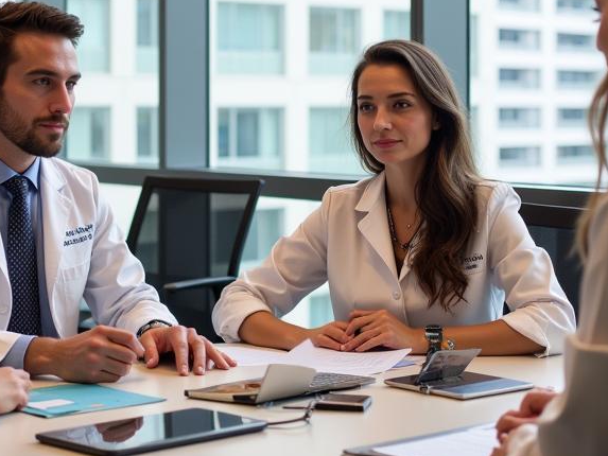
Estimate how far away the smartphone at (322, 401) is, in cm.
190.3
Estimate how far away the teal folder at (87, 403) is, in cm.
194.6
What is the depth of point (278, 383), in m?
1.95
